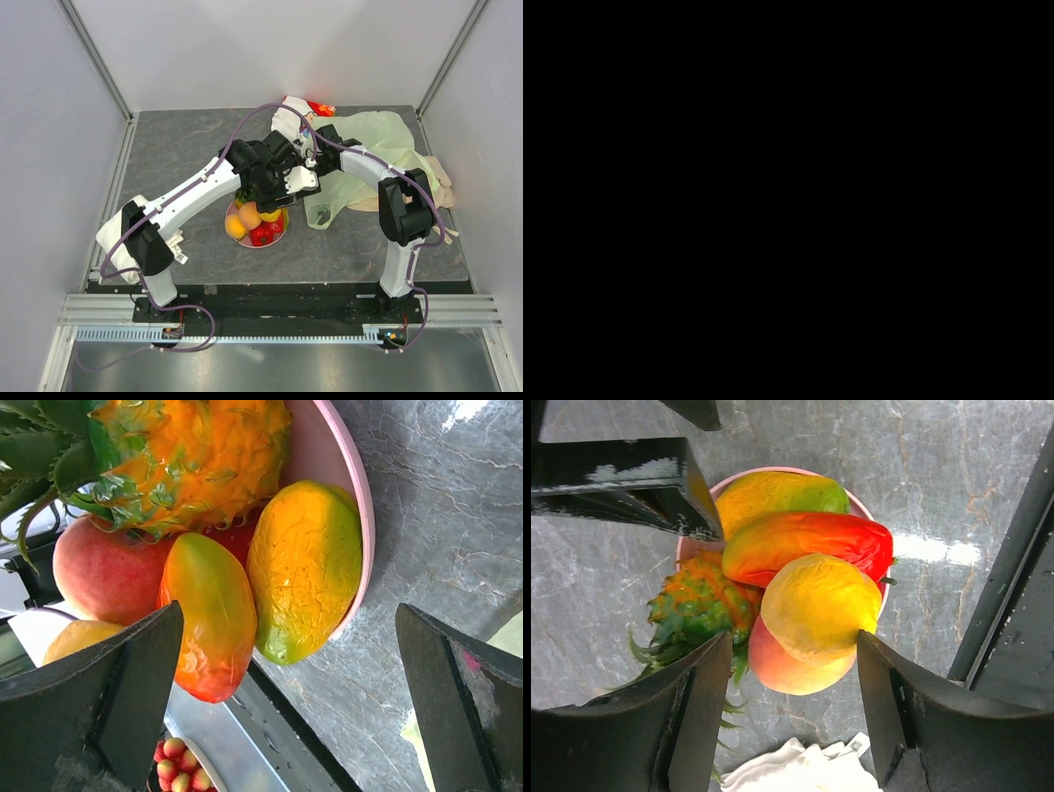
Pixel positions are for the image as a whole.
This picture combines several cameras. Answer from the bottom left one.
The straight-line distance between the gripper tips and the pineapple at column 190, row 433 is 0.086 m.
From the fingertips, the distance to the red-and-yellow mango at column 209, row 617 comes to 0.045 m.
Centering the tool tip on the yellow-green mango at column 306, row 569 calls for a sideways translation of 0.008 m right.
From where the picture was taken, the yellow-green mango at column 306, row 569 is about 0.178 m away.
